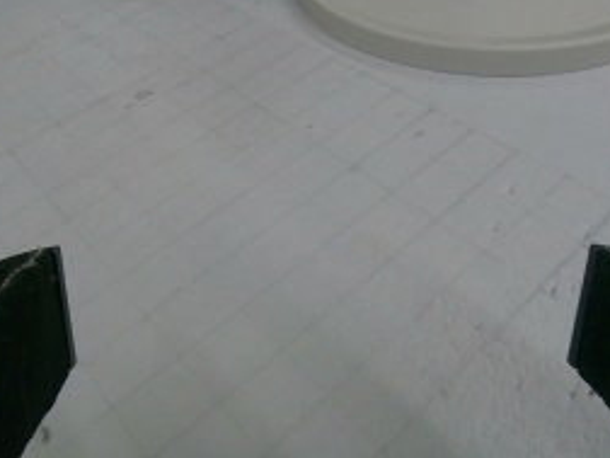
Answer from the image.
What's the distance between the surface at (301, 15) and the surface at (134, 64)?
~0.091m
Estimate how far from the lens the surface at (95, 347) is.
~0.157m
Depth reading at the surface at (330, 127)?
~0.220m
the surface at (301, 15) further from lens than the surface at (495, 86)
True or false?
true
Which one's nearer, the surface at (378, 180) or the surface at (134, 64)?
the surface at (378, 180)
